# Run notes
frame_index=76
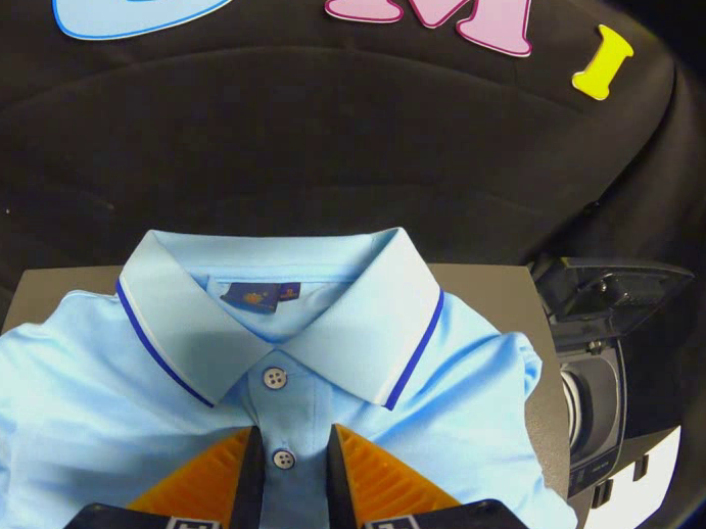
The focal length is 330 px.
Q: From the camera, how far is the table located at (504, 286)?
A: 0.244 m
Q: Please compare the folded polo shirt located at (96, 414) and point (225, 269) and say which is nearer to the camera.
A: the folded polo shirt located at (96, 414)
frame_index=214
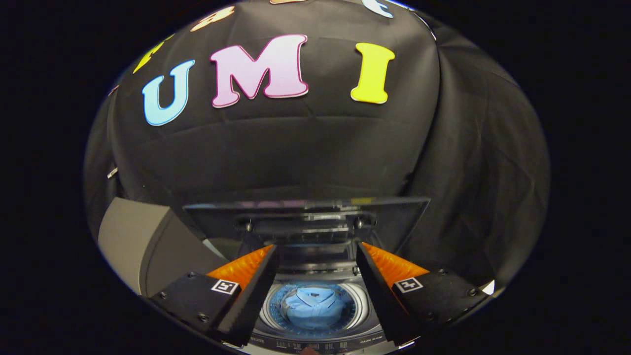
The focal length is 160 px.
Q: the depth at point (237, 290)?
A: 0.063 m
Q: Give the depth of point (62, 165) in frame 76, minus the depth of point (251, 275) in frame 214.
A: 0.356 m
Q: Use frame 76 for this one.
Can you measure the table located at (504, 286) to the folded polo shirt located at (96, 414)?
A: 0.280 m
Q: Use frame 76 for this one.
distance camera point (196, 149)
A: 0.528 m
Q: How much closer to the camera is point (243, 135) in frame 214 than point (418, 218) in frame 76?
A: 0.278 m
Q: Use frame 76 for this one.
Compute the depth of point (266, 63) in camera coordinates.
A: 0.421 m
